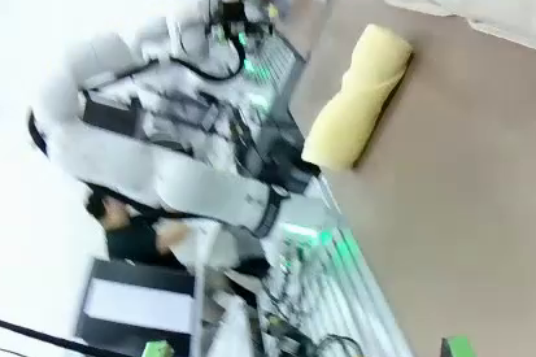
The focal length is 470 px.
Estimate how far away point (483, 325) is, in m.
0.387
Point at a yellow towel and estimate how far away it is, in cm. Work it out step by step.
Position in the image: (344, 123)
Endpoints: (323, 165), (394, 32)
Size in the image = sqrt((394 - 323)^2 + (165 - 32)^2) = 151 px
Real size: about 21.6 cm
Depth = focal length * real size / size in the image = 470 * 21.6 / 151 = 67.2 cm
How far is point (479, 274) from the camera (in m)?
0.411
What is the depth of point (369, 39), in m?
0.622
